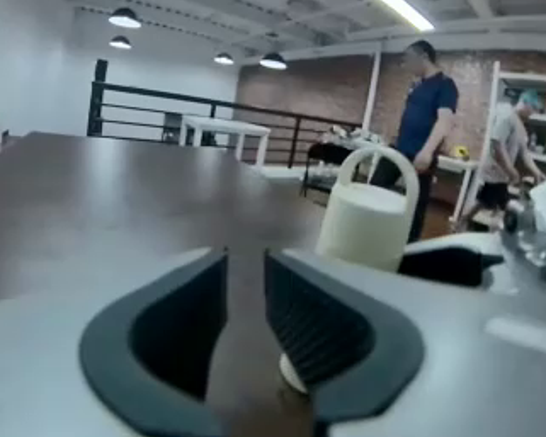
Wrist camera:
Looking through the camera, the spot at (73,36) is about 305.3 centimetres away.
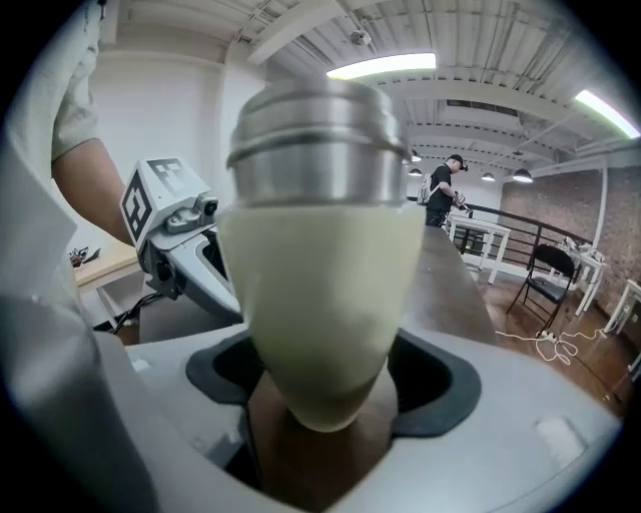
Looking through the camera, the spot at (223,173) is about 119.7 centimetres away.
